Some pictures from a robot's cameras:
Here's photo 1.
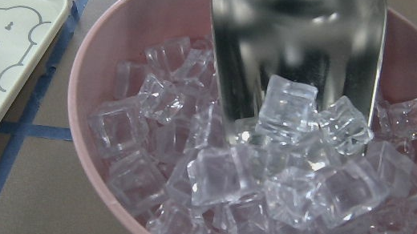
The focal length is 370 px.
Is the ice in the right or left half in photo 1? Left
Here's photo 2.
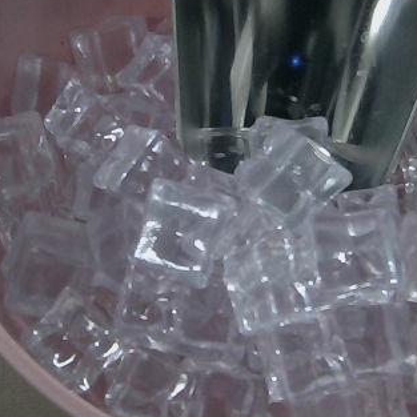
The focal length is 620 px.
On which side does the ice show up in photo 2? Left
